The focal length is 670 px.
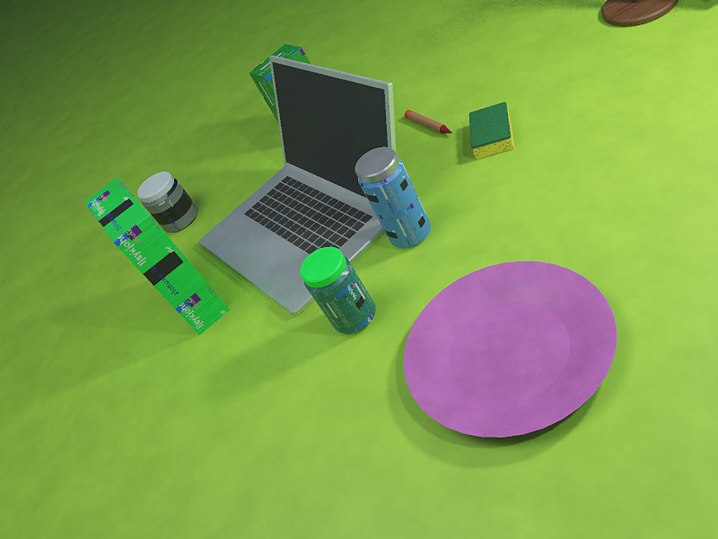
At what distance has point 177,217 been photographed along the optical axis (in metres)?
1.284

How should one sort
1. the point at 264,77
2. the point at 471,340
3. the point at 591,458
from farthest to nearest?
the point at 264,77
the point at 471,340
the point at 591,458

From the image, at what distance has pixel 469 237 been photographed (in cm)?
96.8

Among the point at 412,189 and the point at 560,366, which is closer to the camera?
the point at 560,366

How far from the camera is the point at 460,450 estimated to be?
744 mm

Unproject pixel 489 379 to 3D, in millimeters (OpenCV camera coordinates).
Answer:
(154, 130, 787)

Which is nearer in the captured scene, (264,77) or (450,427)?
(450,427)

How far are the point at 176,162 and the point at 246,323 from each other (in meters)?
0.633

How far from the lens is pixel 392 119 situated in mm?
978

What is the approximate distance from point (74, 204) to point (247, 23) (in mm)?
754

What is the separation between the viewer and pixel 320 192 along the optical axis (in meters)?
1.178

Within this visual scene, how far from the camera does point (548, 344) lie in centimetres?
78.6

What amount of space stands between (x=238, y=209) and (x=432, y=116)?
0.400 meters

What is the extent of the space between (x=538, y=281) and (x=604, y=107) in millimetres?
370

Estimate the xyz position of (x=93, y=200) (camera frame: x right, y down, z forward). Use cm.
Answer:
(-41.5, -10.8, 104.4)

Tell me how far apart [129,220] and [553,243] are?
59.2 centimetres

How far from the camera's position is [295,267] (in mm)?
1066

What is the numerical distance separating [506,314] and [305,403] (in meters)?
0.287

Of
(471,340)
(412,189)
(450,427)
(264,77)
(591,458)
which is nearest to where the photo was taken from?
(591,458)

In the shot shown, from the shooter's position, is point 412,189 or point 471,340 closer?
point 471,340

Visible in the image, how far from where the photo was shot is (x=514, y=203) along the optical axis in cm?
97.8

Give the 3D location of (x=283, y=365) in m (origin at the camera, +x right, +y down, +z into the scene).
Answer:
(-0.108, 0.136, 0.947)

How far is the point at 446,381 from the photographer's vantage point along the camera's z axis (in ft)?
2.645
